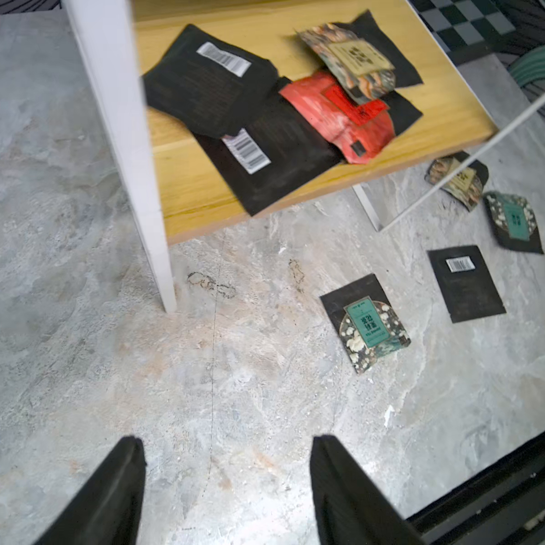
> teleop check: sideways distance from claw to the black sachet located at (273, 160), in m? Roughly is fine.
0.03 m to the right, roughly.
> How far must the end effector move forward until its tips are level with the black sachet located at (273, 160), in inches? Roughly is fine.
Approx. 6 in.
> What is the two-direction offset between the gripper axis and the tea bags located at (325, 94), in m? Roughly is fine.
You'd move 0.07 m to the right and 0.10 m up.
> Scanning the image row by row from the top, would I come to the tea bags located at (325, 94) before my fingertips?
Yes.
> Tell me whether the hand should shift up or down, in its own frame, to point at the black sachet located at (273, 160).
You'd move up.
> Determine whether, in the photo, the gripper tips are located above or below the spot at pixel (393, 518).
The gripper tips appear above the spot at pixel (393, 518) in the photo.
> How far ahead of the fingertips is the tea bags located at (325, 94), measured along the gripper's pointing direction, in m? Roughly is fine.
Close to 0.18 m.
